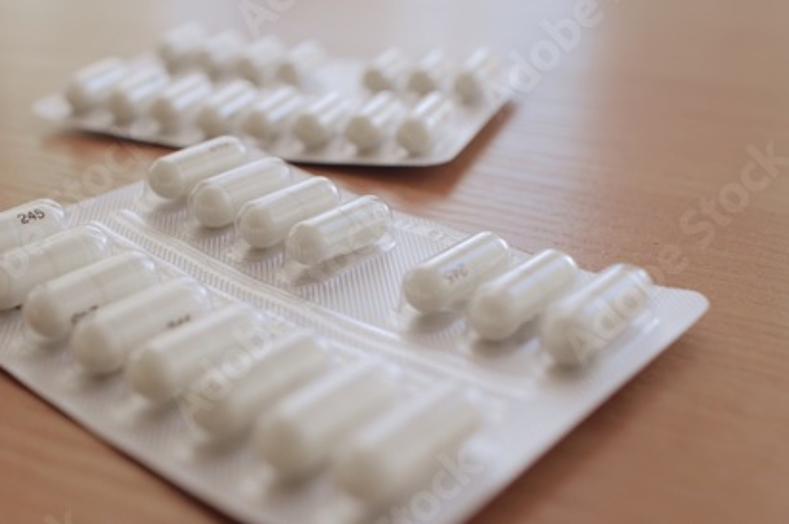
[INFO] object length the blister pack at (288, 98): 9.4 cm.
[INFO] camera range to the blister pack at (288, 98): 31.0 cm.
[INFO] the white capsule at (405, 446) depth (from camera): 17.6 cm.
